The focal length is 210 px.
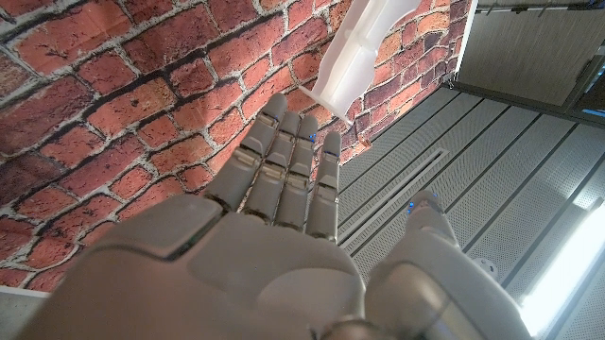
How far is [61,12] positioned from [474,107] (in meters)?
2.402

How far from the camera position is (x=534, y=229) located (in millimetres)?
1186

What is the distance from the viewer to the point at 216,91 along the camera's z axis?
1.607ft

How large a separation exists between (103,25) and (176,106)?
16.6 centimetres

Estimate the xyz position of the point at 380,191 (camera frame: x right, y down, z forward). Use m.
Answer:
(0.548, 0.094, 1.554)

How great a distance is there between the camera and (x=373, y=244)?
1335 mm

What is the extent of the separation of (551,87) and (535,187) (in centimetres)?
77.4

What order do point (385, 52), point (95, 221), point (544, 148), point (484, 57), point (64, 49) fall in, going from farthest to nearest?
point (484, 57) → point (544, 148) → point (385, 52) → point (95, 221) → point (64, 49)

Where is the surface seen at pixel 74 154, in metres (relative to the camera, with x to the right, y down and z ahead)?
(-0.507, -0.047, 0.458)

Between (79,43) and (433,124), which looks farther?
(433,124)

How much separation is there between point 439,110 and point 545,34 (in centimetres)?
71.4

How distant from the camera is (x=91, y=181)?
1.640ft

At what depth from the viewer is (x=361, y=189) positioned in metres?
1.601

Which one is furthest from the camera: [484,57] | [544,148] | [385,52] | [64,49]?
[484,57]

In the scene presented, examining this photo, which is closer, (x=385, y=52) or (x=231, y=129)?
(x=231, y=129)

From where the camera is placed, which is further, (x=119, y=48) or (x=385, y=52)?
(x=385, y=52)

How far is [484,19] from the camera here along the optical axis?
5.300 ft

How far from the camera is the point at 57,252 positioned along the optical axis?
18.66 inches

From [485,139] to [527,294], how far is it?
1.026 metres

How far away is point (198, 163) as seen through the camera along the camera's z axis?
0.572 metres

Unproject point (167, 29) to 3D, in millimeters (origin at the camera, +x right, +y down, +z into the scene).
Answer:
(-273, -269, 414)

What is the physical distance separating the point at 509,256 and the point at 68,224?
1.821 meters

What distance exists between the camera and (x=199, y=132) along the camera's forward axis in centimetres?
52.7
